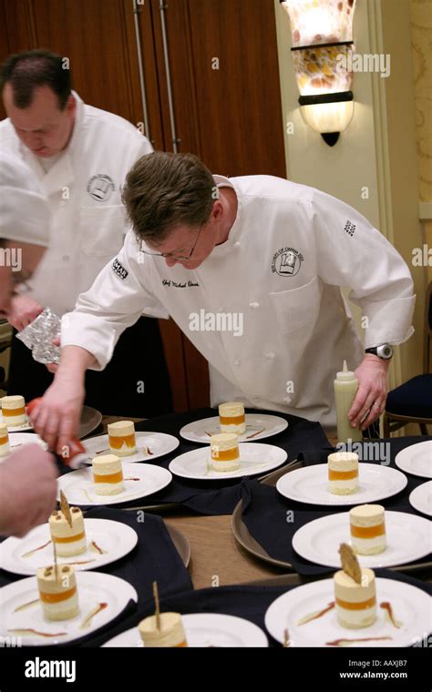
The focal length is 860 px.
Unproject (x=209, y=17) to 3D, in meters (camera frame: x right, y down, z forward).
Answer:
(-0.03, -1.57, 4.10)

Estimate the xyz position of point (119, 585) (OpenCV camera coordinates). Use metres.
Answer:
(-0.16, 0.39, 1.40)

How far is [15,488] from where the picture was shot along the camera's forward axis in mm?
1270

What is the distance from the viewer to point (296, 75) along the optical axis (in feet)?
12.1

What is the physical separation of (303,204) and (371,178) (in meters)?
1.48

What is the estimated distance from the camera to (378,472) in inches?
70.0

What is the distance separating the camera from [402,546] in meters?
1.43

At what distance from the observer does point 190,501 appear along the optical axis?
1.77 meters

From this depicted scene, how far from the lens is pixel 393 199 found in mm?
3684

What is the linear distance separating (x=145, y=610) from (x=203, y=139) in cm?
330

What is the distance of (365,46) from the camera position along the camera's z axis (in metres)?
3.55

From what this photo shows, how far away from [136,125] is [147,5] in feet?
1.90

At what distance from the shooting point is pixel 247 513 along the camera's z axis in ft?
5.43

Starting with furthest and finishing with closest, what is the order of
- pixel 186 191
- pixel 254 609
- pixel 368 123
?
1. pixel 368 123
2. pixel 186 191
3. pixel 254 609

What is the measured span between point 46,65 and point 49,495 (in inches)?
68.6

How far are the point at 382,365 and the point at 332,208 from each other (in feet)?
1.45

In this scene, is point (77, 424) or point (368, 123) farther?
point (368, 123)

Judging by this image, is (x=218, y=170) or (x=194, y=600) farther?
(x=218, y=170)

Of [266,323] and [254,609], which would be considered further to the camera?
[266,323]

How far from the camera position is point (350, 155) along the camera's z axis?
3697 millimetres

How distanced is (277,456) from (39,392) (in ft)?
4.01

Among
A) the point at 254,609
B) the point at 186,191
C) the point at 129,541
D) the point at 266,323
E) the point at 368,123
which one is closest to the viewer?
the point at 254,609

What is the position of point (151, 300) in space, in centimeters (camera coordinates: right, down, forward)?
(-19, -14, 253)
